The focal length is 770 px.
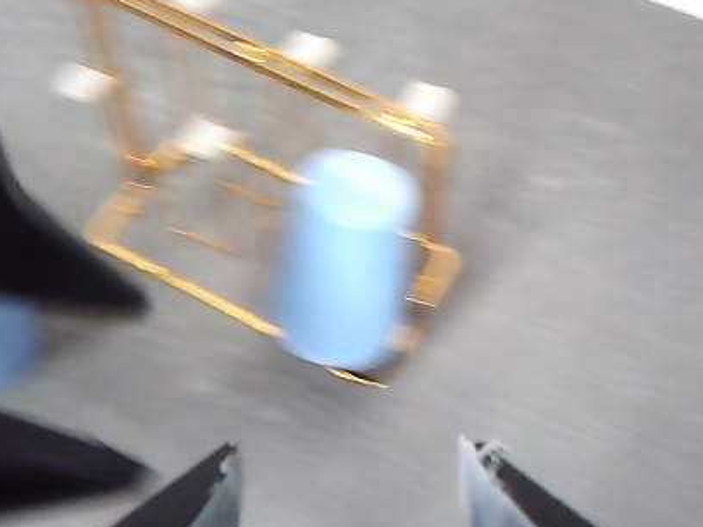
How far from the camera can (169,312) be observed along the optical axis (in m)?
0.516

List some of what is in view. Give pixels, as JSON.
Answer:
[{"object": "rack", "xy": [264, 76]}]

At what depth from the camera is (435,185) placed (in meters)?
0.425

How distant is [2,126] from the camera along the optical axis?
0.602 meters

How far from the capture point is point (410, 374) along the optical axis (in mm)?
500

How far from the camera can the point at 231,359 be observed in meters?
0.498

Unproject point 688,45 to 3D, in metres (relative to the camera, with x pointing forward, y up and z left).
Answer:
(0.710, 0.195, -0.303)

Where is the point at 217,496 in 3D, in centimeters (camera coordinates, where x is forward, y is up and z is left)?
(10.5, -3.2, 1.8)

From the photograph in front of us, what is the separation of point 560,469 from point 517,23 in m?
0.421

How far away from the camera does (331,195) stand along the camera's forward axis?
1.287 feet

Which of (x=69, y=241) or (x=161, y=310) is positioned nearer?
(x=69, y=241)

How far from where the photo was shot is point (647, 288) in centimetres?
55.0

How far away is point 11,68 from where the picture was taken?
640 mm

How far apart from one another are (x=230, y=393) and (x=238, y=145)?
8.33 inches

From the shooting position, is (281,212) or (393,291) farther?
(281,212)

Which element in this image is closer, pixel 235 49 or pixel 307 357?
pixel 235 49

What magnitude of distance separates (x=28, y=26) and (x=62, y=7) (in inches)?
1.40

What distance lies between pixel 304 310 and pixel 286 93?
0.270m
